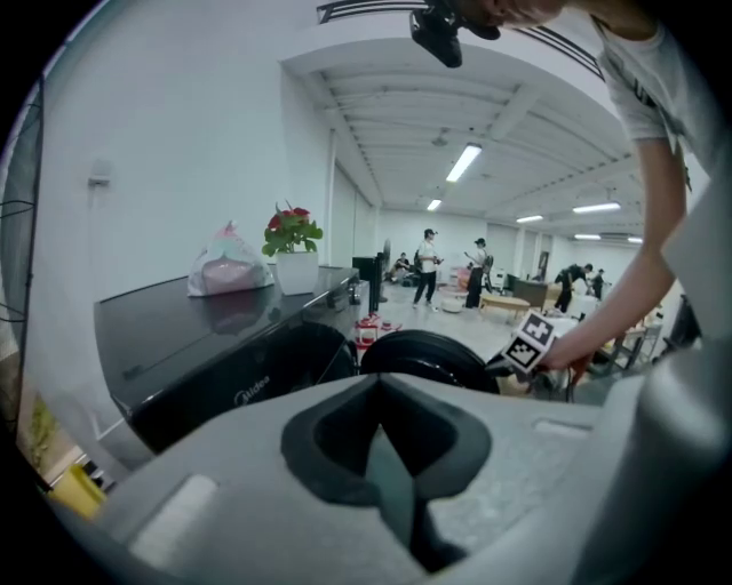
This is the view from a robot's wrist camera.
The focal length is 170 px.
How far away from the viewer does point <527, 262> sit? Round it. Spell it out.
fourteen feet

Tell me the distance between the camera and point <476, 234>. Round it. Spell it out.
fifteen feet

Based on this photo, what's the distance between point <257, 198> and point <476, 234>? Round it. Spell it out.
eighteen feet

How far does the camera sit from point <257, 198>? Round it. Spell it out.
three feet

